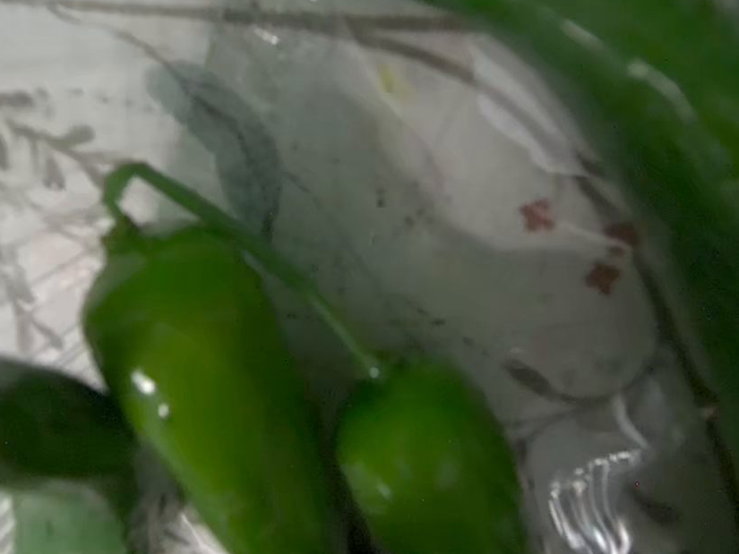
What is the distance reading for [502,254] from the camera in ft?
0.250

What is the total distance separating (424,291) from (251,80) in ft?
0.108

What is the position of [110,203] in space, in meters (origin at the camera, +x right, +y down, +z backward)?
(-0.035, -0.009, -0.079)

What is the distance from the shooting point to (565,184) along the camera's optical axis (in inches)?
2.85

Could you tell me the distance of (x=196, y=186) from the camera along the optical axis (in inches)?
3.03

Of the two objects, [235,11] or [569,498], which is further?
[569,498]

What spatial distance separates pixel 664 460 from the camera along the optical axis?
0.277 feet

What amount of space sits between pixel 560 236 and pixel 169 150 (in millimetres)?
50

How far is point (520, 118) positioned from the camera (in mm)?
70

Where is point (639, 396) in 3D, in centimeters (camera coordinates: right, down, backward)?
(3.4, 1.4, -8.2)

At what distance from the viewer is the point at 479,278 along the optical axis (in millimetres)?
78

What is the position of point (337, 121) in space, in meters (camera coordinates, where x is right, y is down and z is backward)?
(-0.004, -0.018, -0.072)

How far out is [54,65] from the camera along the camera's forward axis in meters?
0.073

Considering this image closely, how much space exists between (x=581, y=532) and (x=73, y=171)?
0.279ft

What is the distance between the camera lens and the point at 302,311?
8.2cm

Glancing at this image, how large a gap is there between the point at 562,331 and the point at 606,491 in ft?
0.079

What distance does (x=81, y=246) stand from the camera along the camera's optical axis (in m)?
0.082

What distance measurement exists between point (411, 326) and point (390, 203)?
1.6 centimetres

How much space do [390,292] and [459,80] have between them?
0.026 metres
